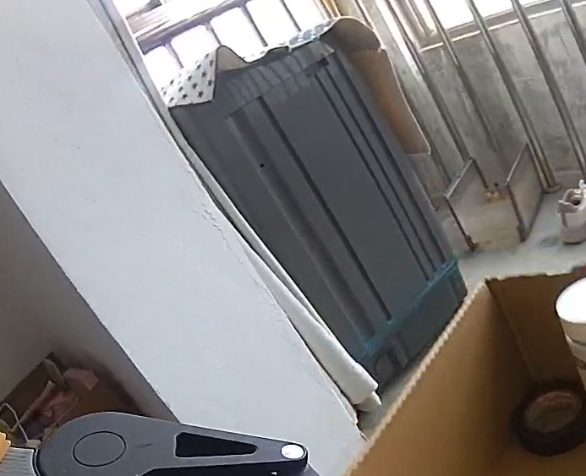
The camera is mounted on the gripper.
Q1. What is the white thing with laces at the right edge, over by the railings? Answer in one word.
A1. shoe

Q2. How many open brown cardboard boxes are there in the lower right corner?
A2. one

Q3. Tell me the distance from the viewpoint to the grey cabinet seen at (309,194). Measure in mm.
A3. The grey cabinet seen at (309,194) sits about 1305 millimeters away.

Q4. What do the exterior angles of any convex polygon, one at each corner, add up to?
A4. 360 degrees

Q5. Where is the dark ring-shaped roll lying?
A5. in the cardboard box

